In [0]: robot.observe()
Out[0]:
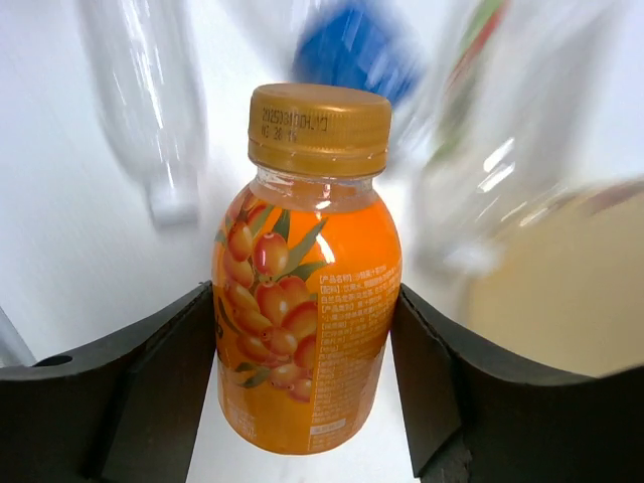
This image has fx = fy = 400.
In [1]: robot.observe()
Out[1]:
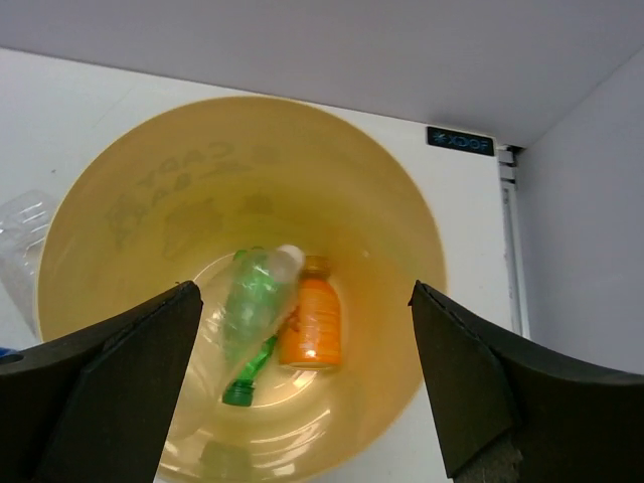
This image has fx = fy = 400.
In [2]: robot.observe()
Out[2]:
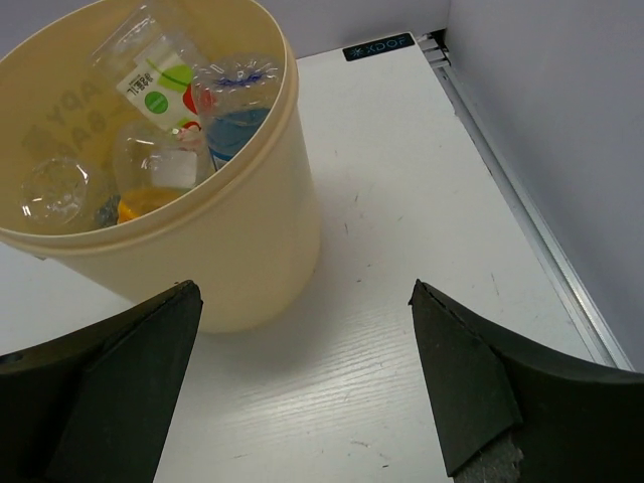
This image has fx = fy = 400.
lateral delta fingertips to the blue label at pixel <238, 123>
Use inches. Something like 1.8 inches to the left.
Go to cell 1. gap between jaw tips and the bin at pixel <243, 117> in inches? 6.8 inches.
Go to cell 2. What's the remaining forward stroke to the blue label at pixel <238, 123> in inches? Roughly 5.3 inches ahead of the tips.
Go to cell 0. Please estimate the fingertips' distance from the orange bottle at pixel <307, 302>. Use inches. About 1.9 inches straight-line.
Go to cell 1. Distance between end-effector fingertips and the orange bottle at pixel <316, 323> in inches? About 10.3 inches straight-line.
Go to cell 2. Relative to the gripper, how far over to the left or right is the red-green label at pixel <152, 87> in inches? Looks like 4.8 inches to the left.
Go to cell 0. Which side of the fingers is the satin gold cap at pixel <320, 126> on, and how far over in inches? 0.2 inches to the right to line up with the satin gold cap at pixel <320, 126>.
